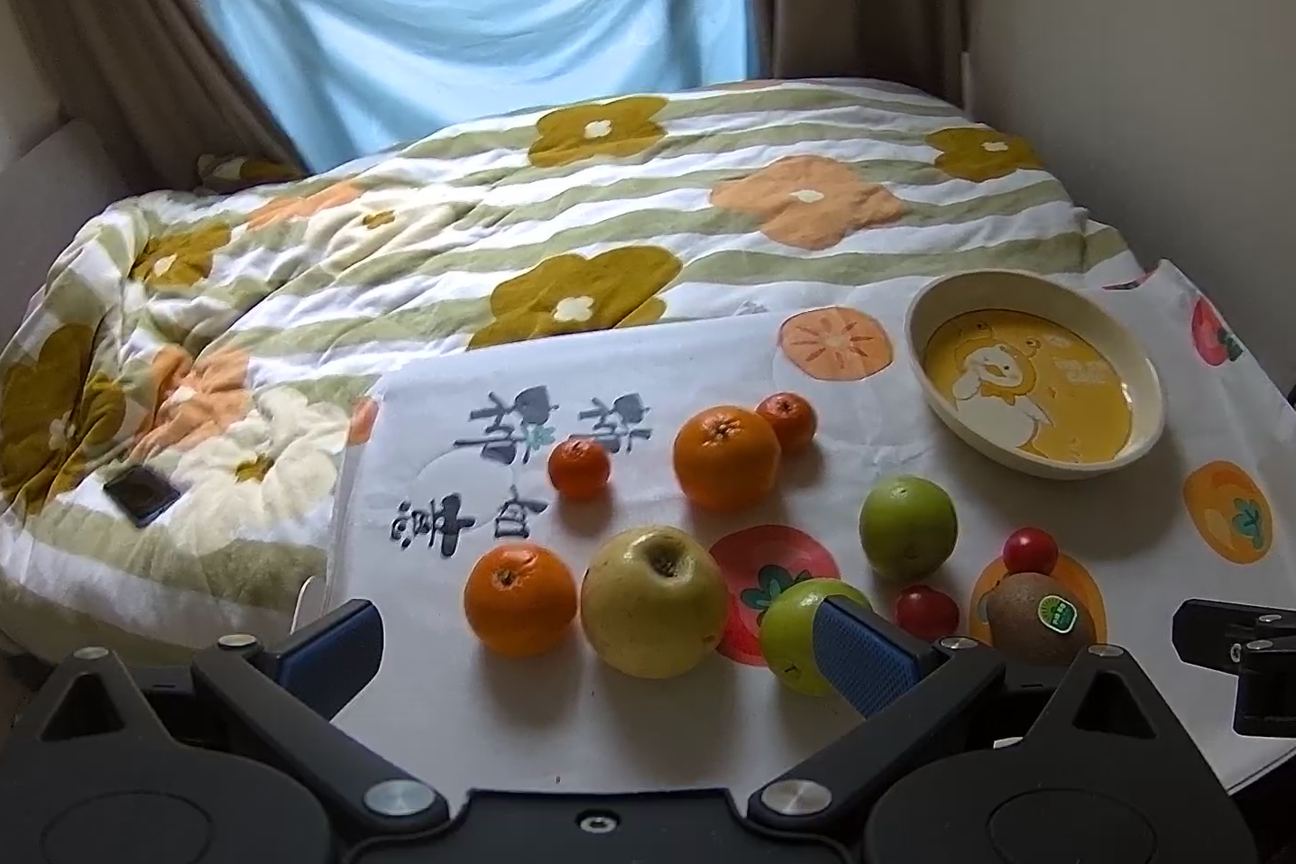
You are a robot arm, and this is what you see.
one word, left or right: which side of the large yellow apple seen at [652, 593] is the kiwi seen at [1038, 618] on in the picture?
Right
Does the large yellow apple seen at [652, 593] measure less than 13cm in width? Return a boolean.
True
